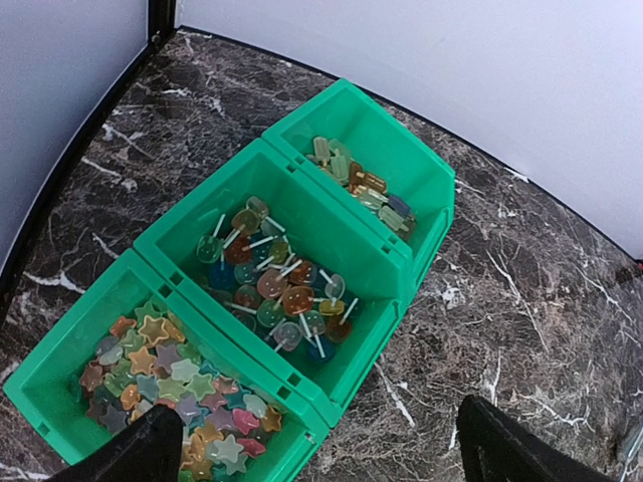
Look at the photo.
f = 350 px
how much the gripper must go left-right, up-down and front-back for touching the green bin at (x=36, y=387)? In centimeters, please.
16.8 cm to the left, 5.2 cm down and 3.6 cm forward in the gripper frame.
